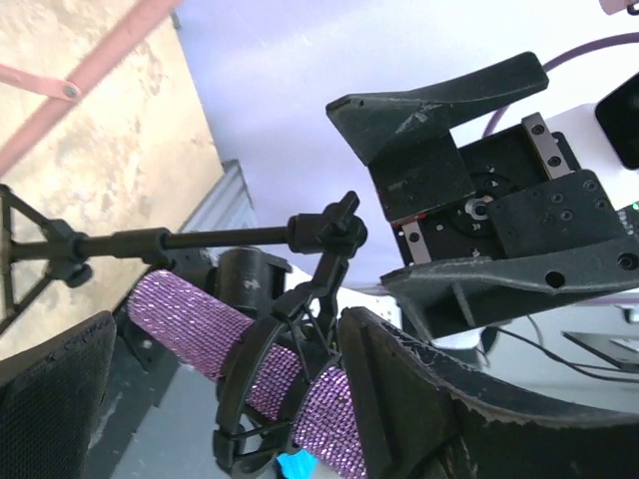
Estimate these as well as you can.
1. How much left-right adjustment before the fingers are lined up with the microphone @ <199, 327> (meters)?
Roughly 0.023 meters left for the microphone @ <199, 327>.
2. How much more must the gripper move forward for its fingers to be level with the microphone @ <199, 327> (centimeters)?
Around 3.9 centimeters forward.
